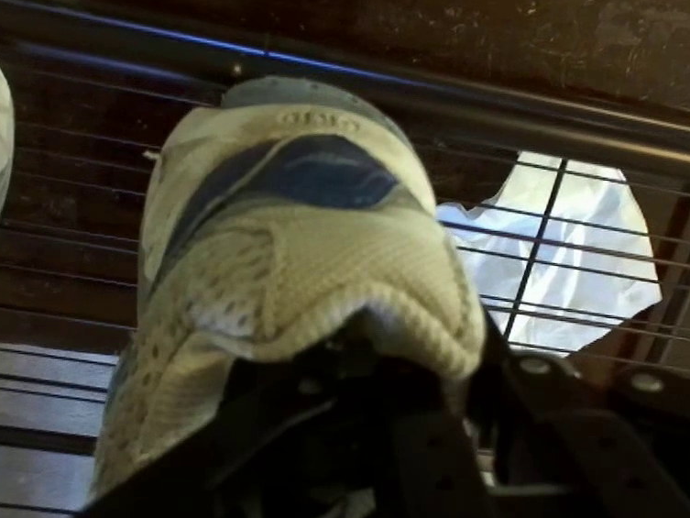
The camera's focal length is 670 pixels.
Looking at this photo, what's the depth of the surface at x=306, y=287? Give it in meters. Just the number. 0.117
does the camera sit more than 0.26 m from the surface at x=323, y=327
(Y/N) N
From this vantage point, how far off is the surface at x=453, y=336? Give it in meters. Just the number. 0.125
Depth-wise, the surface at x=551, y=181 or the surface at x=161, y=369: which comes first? surface at x=161, y=369
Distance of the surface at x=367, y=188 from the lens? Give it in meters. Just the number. 0.137
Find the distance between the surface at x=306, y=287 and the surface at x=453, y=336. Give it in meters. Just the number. 0.029
